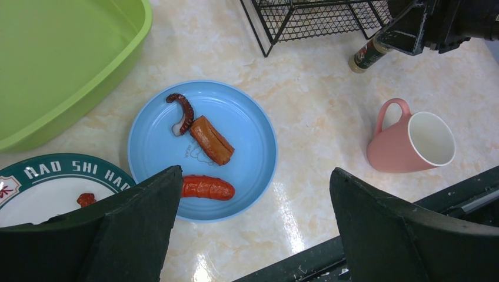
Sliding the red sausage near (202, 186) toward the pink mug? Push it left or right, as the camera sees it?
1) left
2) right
2)
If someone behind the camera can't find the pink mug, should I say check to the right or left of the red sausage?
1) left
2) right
2)
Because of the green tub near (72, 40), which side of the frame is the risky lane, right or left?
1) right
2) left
2)
